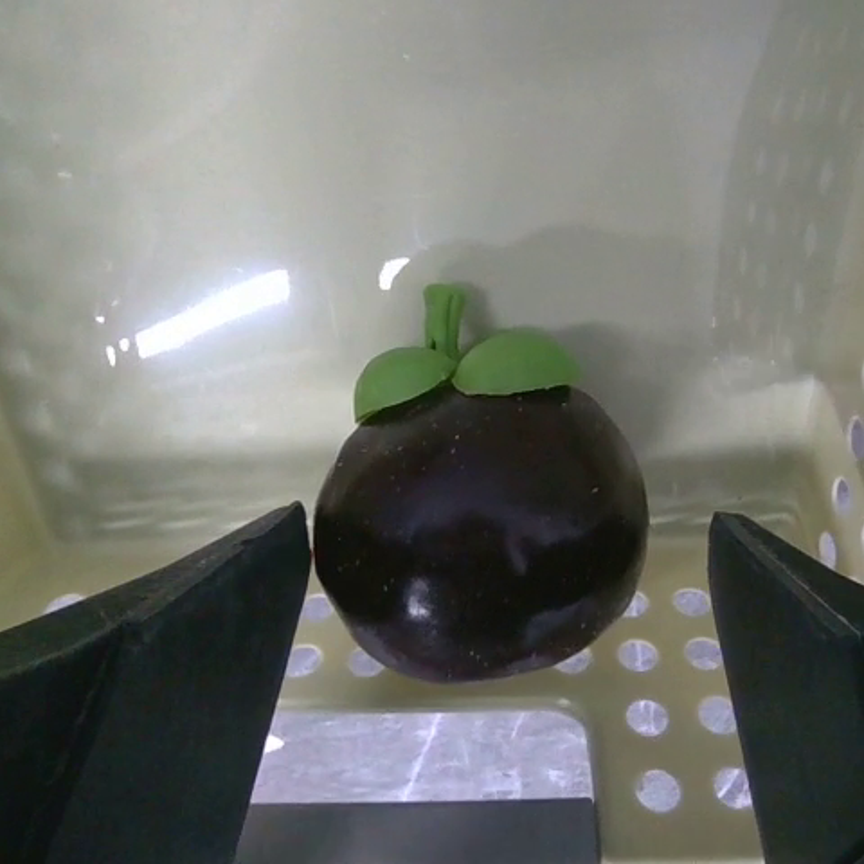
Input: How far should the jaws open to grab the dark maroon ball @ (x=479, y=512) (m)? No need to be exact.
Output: 0.06 m.
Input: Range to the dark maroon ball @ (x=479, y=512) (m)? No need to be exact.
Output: 0.13 m.
